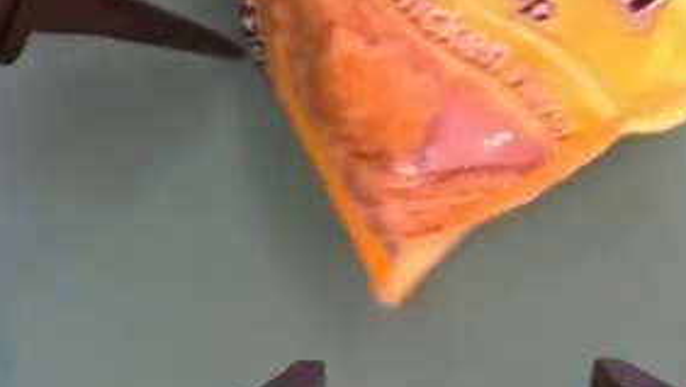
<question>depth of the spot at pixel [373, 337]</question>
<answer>25.0 cm</answer>
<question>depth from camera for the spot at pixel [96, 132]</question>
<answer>29.4 cm</answer>
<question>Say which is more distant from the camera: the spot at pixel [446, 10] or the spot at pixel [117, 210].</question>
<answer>The spot at pixel [117, 210]</answer>
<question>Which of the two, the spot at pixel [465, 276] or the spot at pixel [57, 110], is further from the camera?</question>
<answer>The spot at pixel [57, 110]</answer>
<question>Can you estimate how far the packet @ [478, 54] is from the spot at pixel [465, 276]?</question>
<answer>6.8 cm</answer>
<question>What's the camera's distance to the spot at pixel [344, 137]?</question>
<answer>23.0 cm</answer>
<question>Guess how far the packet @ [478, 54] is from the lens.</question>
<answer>22.1 cm</answer>
